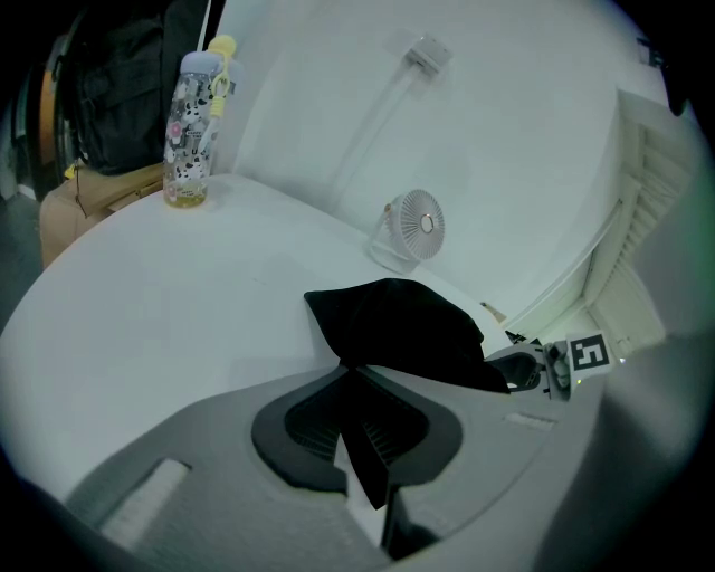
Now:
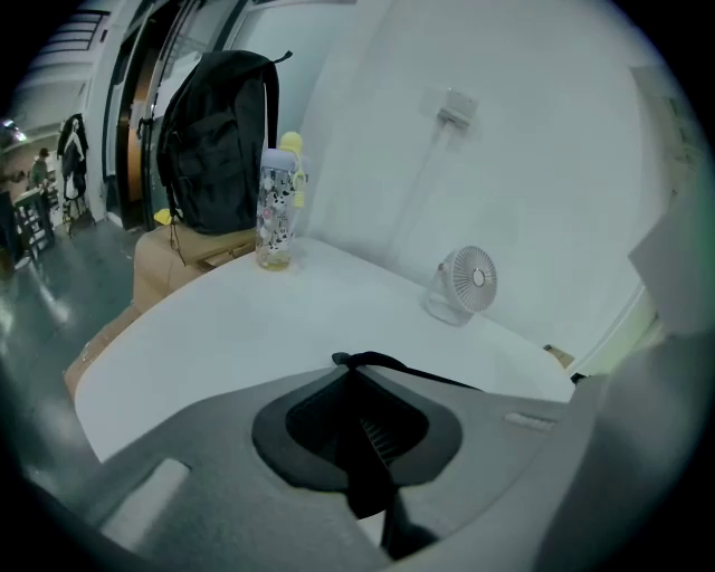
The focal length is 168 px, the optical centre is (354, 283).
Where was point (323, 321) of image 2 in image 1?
[241, 263]
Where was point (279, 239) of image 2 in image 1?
[190, 163]
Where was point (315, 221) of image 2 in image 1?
[245, 154]
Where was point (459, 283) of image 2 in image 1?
[407, 227]
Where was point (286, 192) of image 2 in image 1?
[203, 101]
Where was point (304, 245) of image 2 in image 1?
[229, 181]
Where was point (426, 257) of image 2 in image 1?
[371, 203]
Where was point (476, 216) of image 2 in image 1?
[428, 165]
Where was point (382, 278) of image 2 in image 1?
[321, 221]
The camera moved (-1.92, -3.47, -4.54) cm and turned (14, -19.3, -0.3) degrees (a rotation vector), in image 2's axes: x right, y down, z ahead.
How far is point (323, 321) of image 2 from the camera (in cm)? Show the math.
Same point in image 1: (241, 263)
Lens distortion: too large to triangulate
Depth by eye ≈ 26.0 cm
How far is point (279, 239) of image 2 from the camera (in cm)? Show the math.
Same point in image 1: (190, 163)
Lens distortion: too large to triangulate
Depth by eye ≈ 28.3 cm
